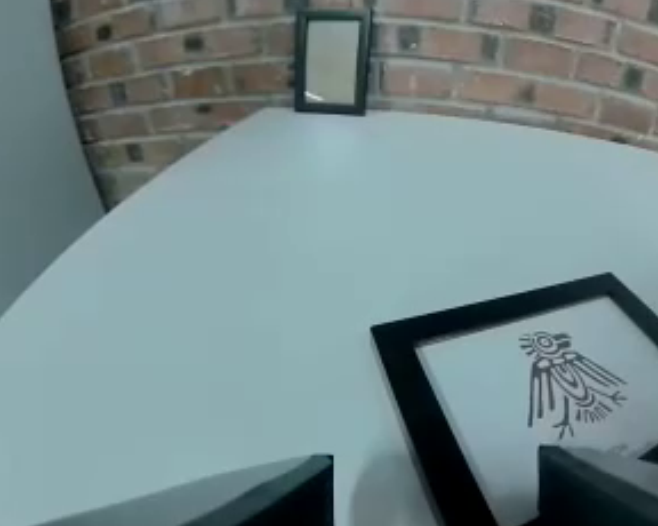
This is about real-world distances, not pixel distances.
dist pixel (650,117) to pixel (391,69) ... 0.453 meters.
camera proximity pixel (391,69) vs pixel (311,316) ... Pixel (311,316).
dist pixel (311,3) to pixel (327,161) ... 0.302 meters.
